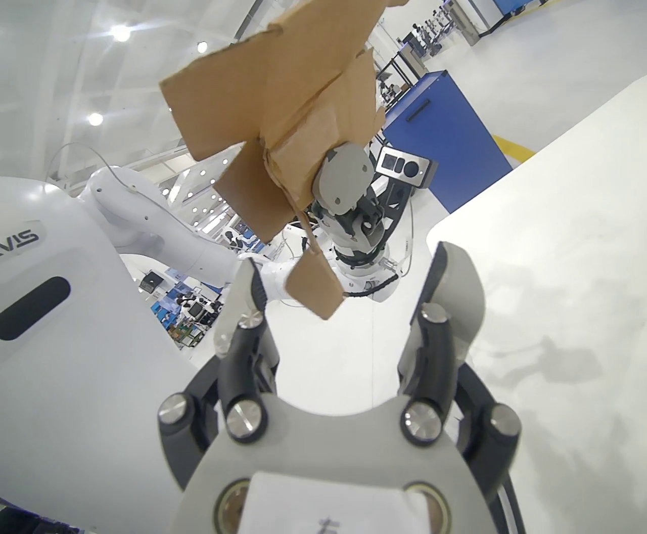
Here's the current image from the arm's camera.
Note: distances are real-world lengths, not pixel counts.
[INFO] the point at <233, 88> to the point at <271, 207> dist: 88 mm
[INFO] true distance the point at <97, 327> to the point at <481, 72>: 4725 mm
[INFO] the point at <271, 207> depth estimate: 167 mm
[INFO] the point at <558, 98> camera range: 1718 mm
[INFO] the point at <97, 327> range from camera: 225 mm
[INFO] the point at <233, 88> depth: 84 mm
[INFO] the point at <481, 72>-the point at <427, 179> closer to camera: The point at <427, 179>
